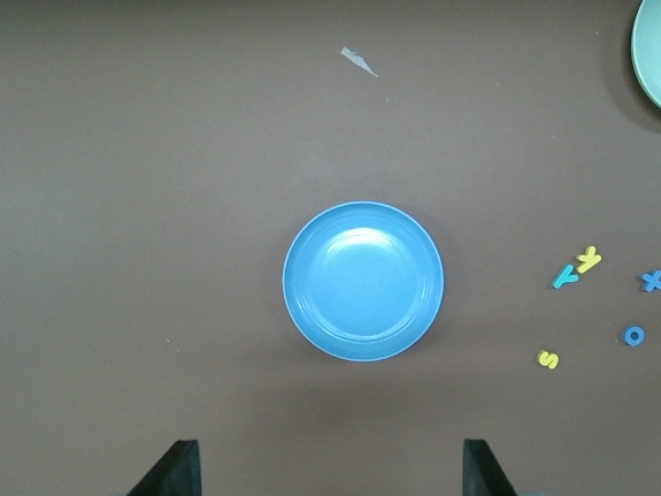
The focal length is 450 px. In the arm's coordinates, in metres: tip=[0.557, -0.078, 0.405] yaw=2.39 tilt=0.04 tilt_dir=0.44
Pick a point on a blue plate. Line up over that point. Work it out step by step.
Blue plate: at (363, 275)
Where the gripper would land: (357, 291)
Offset right in the image ≈ 0.008 m
Offset up in the image ≈ 0.020 m
Image right, in the arm's axes = (cos(yaw), sin(yaw)) = (cos(2.39), sin(2.39)) = (-0.731, 0.683)
Image up, in the arm's axes = (-sin(yaw), cos(yaw)) = (-0.683, -0.731)
Move = offset right × image right + offset up × image up = 0.008 × (-0.731, 0.683) + 0.020 × (-0.683, -0.731) = (-0.020, -0.009) m
Goal = tip + move = (0.557, -0.078) + (-0.020, -0.009) = (0.537, -0.087) m
Length of the move = √((-0.020)² + (-0.009)²) = 0.022 m
Lined up already (within 0.02 m)? 0.022 ≥ 0.02, so no
